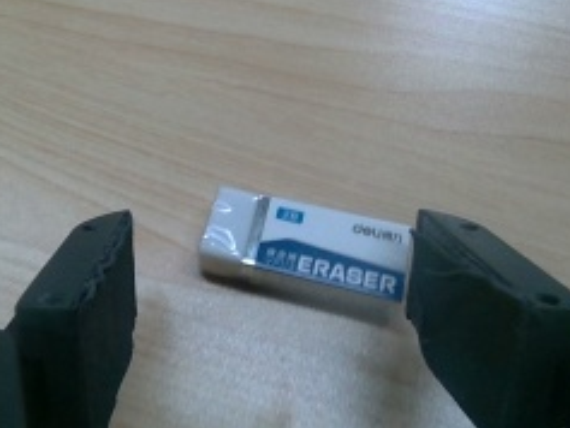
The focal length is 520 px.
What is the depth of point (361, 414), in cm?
10.5
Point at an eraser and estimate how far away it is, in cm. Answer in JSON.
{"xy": [280, 241], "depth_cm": 10.9}
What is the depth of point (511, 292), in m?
0.068
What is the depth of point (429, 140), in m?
0.134
